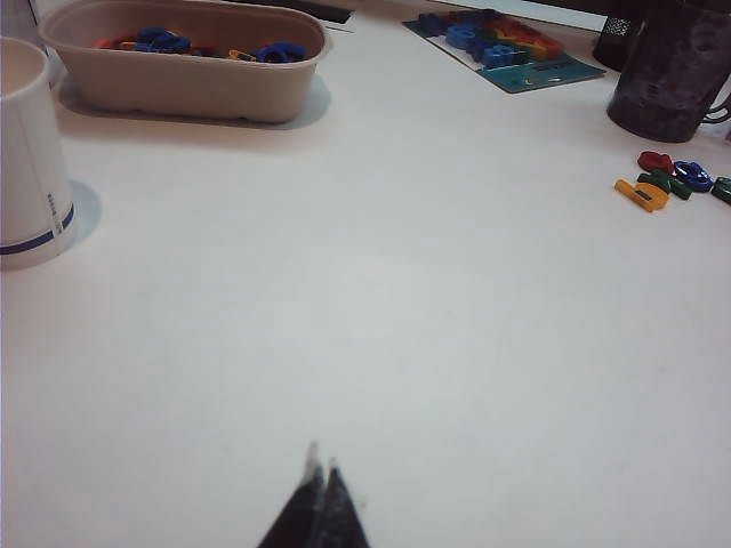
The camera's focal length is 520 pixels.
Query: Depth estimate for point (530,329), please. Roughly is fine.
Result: 253 mm
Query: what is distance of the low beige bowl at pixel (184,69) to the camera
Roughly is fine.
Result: 326 mm
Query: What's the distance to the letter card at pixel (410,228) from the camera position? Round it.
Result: no letter card visible
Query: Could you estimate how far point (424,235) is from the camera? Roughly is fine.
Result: 297 mm
